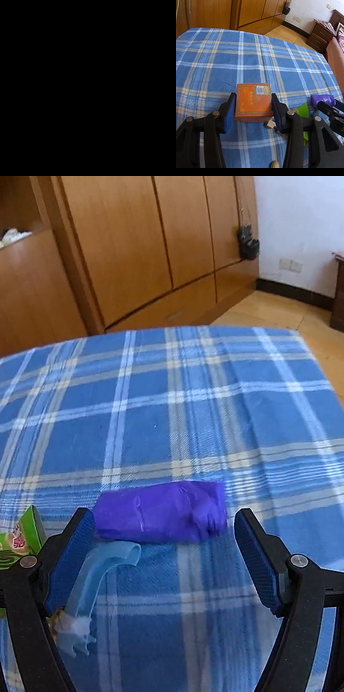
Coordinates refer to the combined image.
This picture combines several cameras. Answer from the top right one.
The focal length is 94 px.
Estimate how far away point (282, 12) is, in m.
1.413
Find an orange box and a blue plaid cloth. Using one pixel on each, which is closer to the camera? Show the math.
Orange box: pixel (254, 101), depth ≈ 10.2 cm
Blue plaid cloth: pixel (225, 61), depth ≈ 19.8 cm
Depths: 10.2 < 19.8
Closer to the camera: orange box
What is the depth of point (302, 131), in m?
0.050
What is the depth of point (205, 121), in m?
0.062
